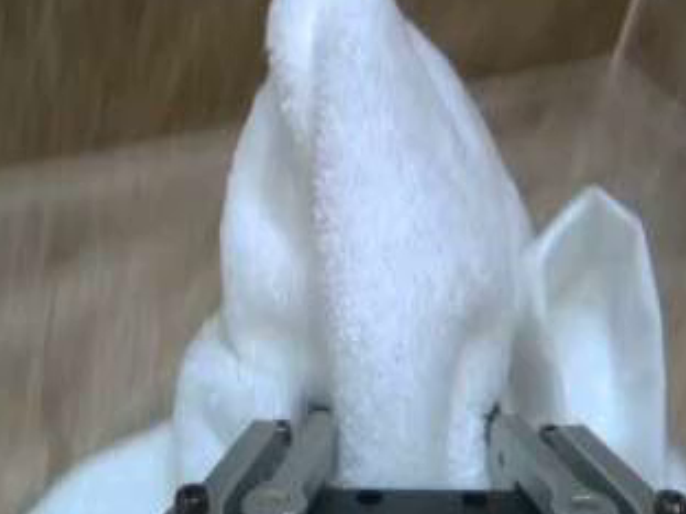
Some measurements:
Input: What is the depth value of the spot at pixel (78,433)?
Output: ~23.4 centimetres
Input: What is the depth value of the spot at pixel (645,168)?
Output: ~43.2 centimetres
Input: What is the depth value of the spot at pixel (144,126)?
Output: ~30.5 centimetres
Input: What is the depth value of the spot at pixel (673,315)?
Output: ~35.0 centimetres
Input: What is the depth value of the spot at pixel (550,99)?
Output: ~45.3 centimetres
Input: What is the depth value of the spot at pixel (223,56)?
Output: ~31.0 centimetres
